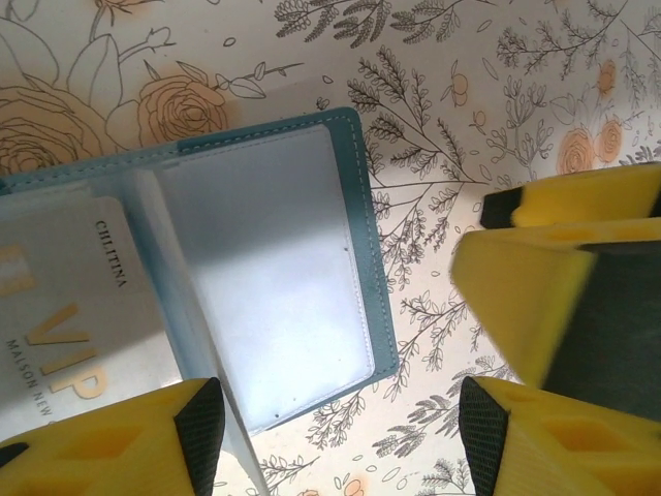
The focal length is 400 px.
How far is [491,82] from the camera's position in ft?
0.62

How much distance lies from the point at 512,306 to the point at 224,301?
83 mm

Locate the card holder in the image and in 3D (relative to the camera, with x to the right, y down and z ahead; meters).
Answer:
(279,269), at (-0.018, 0.007, 0.133)

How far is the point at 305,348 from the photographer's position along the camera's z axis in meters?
0.15

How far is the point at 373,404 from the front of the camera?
0.18 metres

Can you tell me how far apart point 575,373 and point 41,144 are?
0.460 feet

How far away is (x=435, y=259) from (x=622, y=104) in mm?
180

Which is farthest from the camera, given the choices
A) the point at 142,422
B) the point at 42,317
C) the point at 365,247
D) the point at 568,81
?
the point at 568,81

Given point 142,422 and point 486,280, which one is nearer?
point 142,422

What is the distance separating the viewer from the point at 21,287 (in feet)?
0.32

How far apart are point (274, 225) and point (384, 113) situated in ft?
0.22

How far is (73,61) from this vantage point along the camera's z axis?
104 mm

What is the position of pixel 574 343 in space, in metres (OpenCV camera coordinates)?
(0.051, 0.020, 0.085)

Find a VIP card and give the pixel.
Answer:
[62, 341]

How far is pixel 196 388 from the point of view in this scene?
8.3 centimetres

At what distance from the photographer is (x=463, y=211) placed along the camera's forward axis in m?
0.19

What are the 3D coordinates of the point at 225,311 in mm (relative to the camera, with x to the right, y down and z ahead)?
(-34, 20, 126)

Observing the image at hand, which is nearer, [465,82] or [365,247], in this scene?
[365,247]

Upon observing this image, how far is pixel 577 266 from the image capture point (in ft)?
0.27
